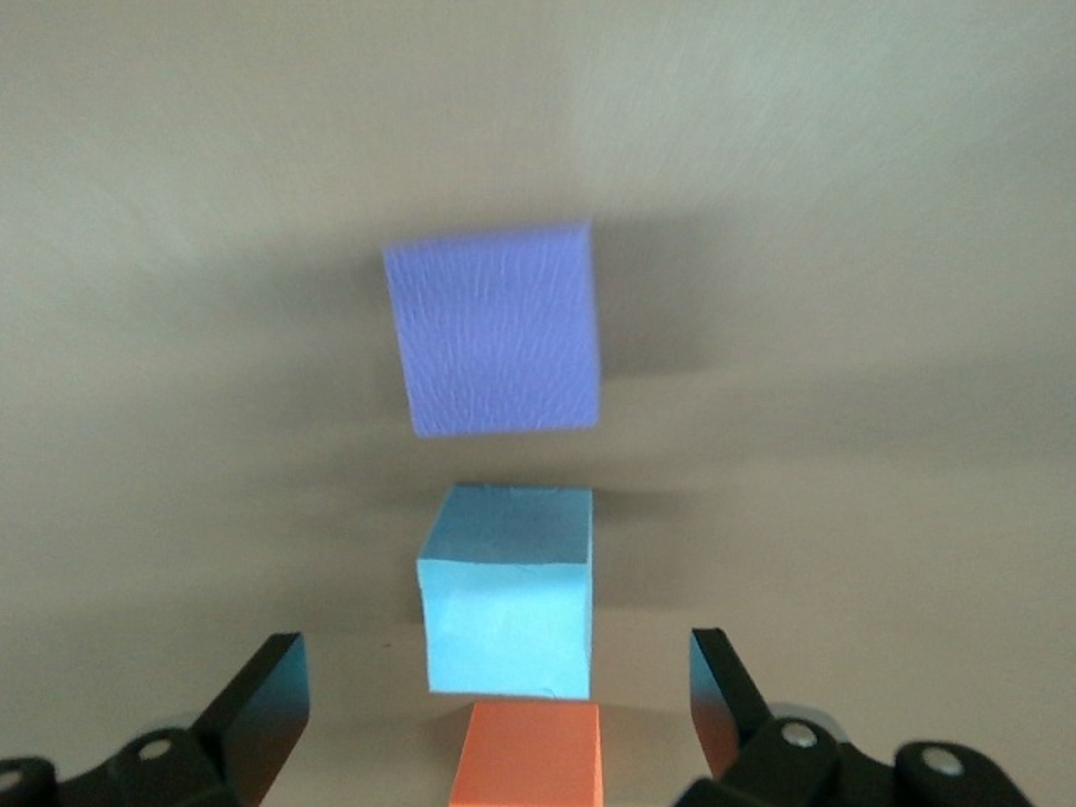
Tell me how wide the blue block seen at (506, 562) is. Give it in mm. Just the number. Answer: 59
Which lies at a shorter distance from the camera: the blue block seen at (506, 562) or the orange block seen at (532, 752)? Answer: blue block
